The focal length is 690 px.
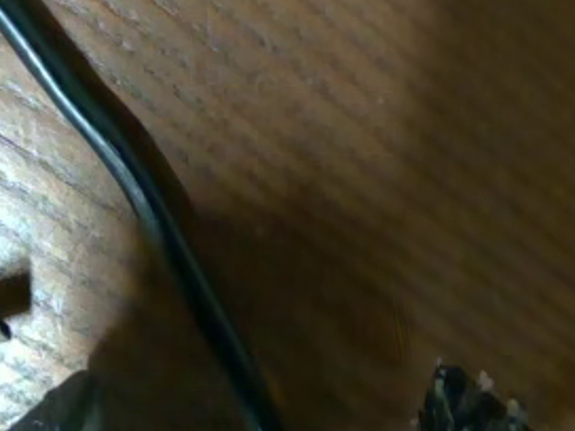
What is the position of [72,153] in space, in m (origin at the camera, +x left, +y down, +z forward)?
(0.028, -0.008, 0.089)

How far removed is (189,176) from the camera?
9.3 centimetres

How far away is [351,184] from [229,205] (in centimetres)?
1.7

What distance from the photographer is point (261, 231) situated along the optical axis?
0.10m

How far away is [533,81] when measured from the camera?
0.10m

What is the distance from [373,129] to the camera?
9.5 cm

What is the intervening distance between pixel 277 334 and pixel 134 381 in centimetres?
2.2

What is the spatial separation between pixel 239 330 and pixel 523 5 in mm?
60

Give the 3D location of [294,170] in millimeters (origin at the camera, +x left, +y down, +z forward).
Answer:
(-1, -6, 95)

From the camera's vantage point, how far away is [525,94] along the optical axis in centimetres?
9.8

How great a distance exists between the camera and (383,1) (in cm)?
9.2

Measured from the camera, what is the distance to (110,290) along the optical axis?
0.310 ft

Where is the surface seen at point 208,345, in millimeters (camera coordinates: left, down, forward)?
(11, 19, 98)

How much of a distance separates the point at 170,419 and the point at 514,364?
53 millimetres

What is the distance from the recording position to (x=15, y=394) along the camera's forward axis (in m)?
0.10

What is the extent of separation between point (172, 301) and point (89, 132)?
1.03 inches

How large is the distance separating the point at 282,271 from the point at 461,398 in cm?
3.0

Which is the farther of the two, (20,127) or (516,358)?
(516,358)

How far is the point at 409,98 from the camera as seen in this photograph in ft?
0.31
